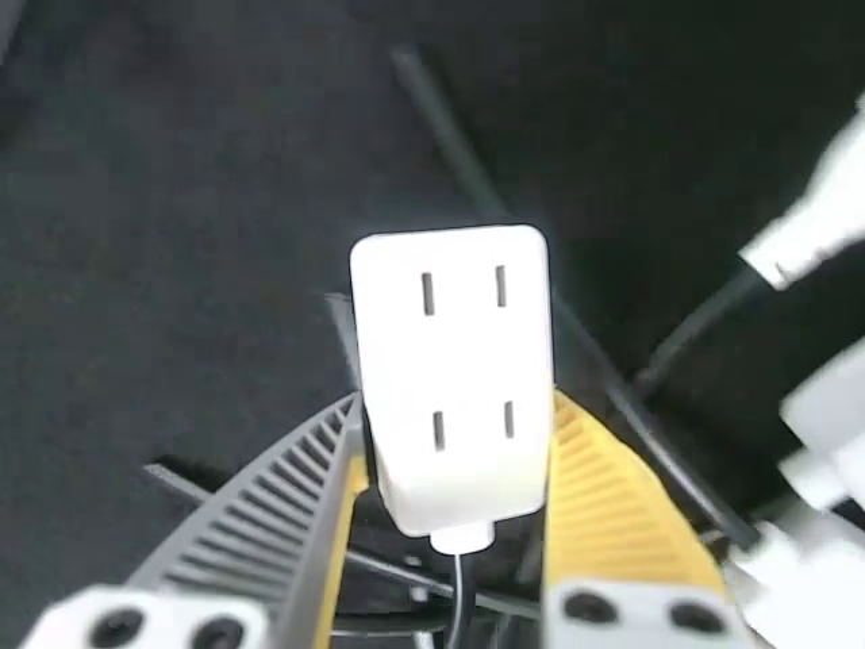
The white outlet block at column 452, row 303 is approximately 34 mm in width.
The longest measurement of the white outlet block at column 452, row 303 is around 61 mm.
